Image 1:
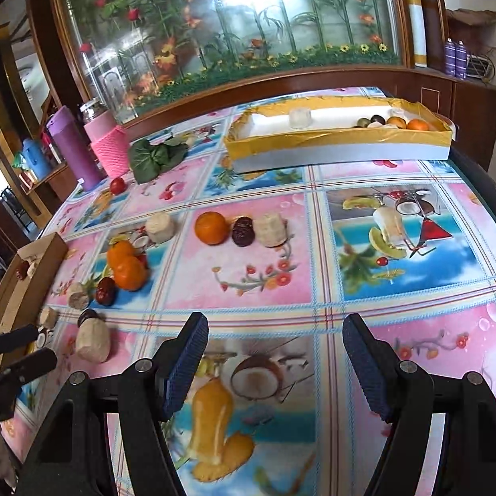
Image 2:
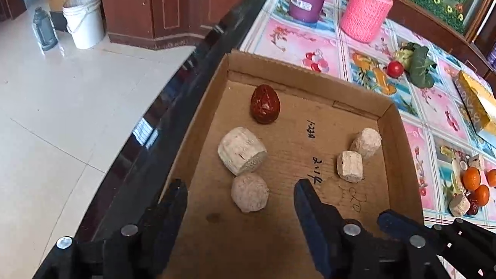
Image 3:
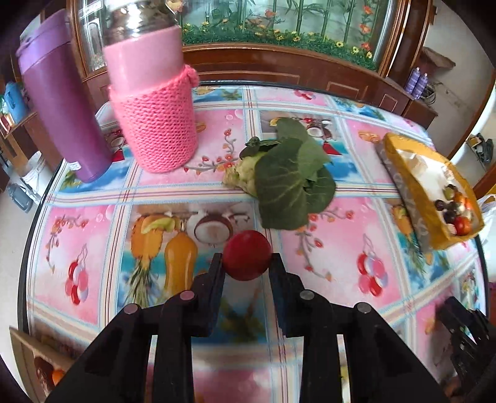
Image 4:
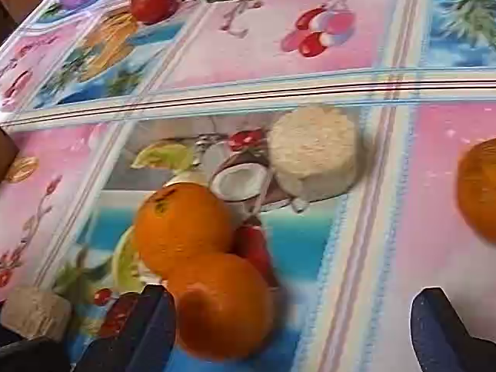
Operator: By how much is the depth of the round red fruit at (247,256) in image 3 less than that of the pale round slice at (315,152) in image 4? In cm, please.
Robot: 5.2 cm
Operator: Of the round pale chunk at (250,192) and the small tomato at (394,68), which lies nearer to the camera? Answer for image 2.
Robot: the round pale chunk
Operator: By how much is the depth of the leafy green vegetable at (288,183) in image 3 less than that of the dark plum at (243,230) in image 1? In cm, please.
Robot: 6.6 cm
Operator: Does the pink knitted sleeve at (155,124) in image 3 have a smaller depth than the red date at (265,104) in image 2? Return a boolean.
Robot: true
